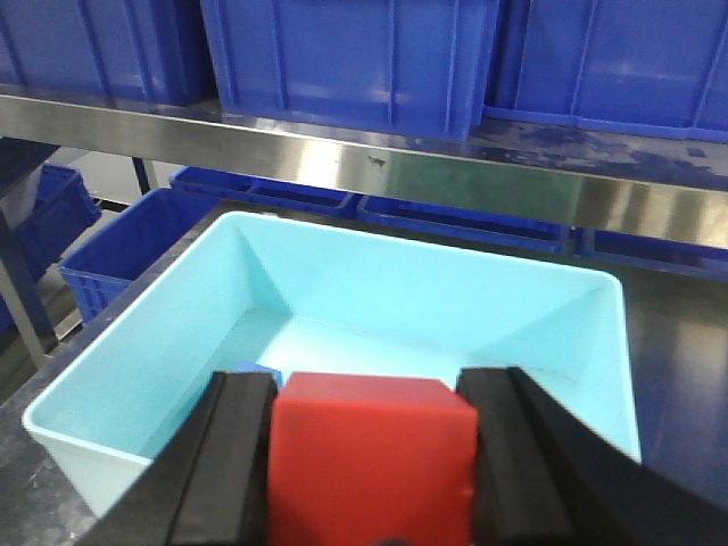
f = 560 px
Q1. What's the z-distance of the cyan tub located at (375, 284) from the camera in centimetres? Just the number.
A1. 46.9

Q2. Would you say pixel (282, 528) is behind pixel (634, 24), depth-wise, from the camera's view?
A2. Nope

